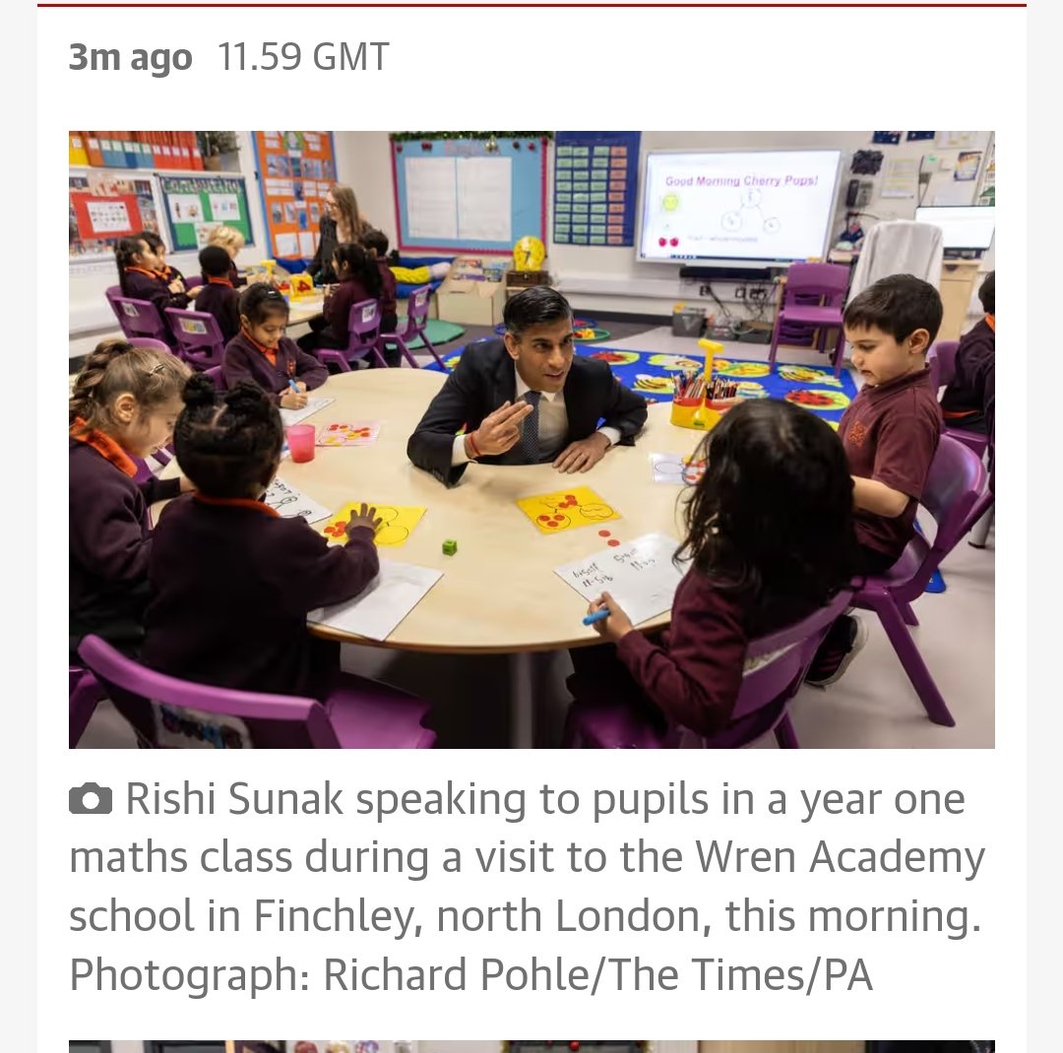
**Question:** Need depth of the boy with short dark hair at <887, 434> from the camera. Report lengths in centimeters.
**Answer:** 168.4 cm

